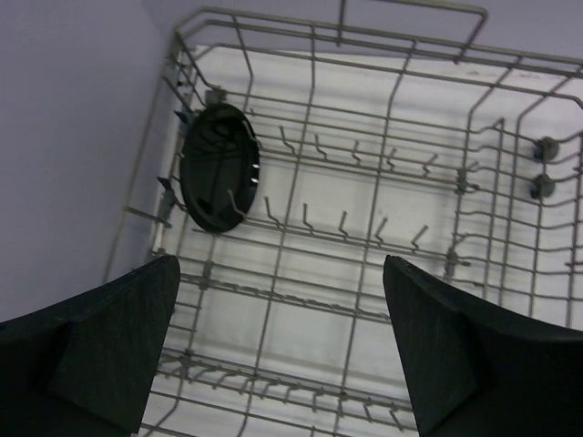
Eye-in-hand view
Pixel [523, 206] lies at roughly 0.473 m from the camera.
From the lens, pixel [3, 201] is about 0.282 m away.
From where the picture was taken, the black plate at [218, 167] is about 0.429 m away.
